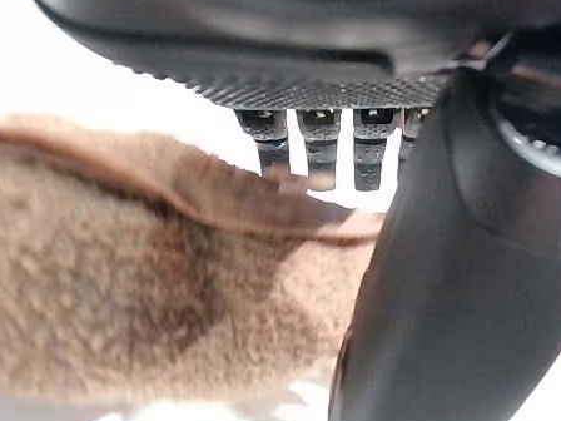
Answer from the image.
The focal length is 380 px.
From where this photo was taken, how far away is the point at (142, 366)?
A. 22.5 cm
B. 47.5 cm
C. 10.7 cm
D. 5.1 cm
C
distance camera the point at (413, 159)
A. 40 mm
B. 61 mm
B
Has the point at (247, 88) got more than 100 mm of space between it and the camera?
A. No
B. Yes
A
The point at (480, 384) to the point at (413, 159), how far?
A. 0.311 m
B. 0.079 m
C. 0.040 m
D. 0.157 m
C
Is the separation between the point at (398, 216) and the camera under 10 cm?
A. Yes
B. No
A
